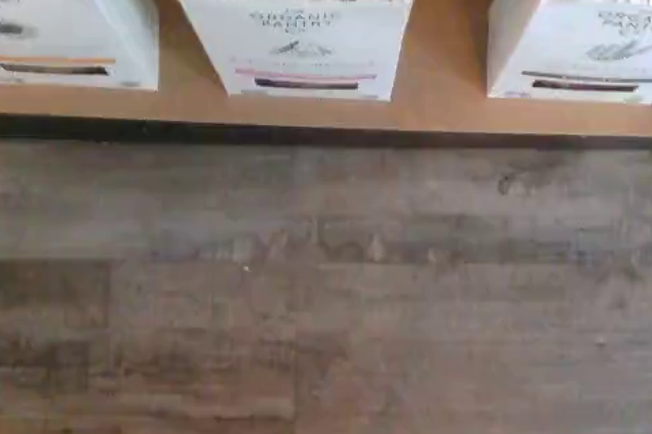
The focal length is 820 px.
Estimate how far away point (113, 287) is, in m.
0.657
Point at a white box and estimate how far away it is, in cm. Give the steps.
Pixel: (298, 21)
Endpoints: (192, 23), (406, 23)
Apparent size = 406 - 192 = 214 px
Real size ≈ 11.8 cm
Distance from the camera = focal length · real size / apparent size = 820 · 11.8 / 214 = 45.2 cm
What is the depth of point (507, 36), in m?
0.526
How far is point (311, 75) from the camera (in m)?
0.540
